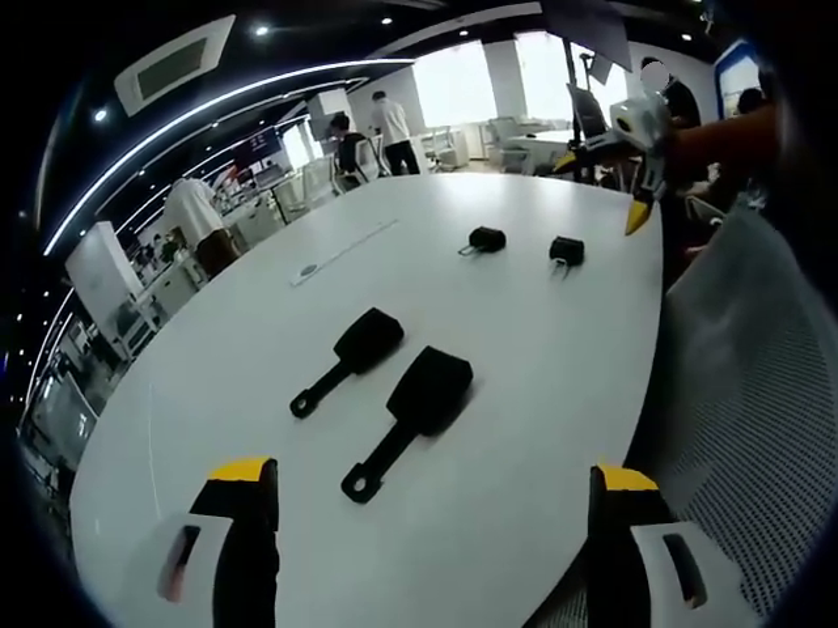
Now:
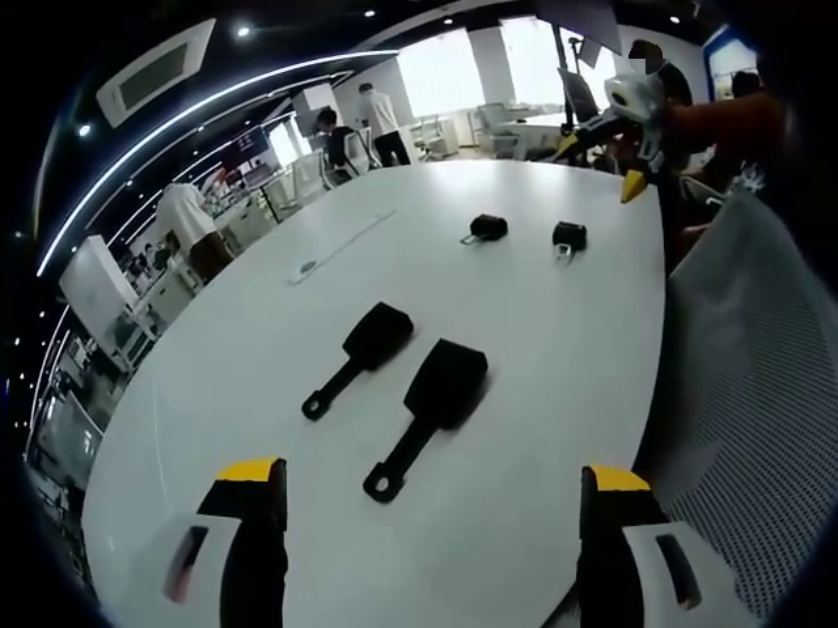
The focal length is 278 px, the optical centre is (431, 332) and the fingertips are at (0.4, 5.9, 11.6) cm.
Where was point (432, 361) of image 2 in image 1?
[416, 369]
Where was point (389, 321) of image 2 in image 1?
[379, 327]
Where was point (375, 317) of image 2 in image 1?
[366, 322]
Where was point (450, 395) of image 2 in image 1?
[432, 401]
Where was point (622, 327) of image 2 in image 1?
[614, 341]
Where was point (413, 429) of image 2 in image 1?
[394, 433]
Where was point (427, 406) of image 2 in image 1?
[409, 411]
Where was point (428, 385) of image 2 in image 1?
[411, 391]
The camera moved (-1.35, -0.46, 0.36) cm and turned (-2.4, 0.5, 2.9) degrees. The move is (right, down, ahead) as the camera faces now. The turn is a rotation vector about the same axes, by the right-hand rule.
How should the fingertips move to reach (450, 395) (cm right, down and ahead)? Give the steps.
Match in image 1: (432, 401)
Lens distortion: small
Without the rotation = (432, 401) rotated by (2.4, -0.5, -2.9) degrees = (433, 389)
Parallax in x = 433 − 450 = -17 px
Pixels from centre = 433 − 431 = 2 px
Depth = (focal length × move right − pixels from centre × move ahead) / parallax = (278 × (-1.35) − 2 × 0.36) / (-17) = (-375.3 − 0.72) / (-17) = -376.02 / (-17) = 22.1 cm
Right of the camera = (x − centre x) × depth / focal length = (450 − 431) × 22.1 / 278 = 1.5 cm
Down from the camera = (y − centre y) × depth / focal length = (395 − 332) × 22.1 / 278 = 5.0 cm
Offset = (right, down, depth) − fingertips = (1.5, 5.0, 22.1) − (0.4, 5.9, 11.6) = (1.1, -0.9, 10.5) cm
Between the fingers? no
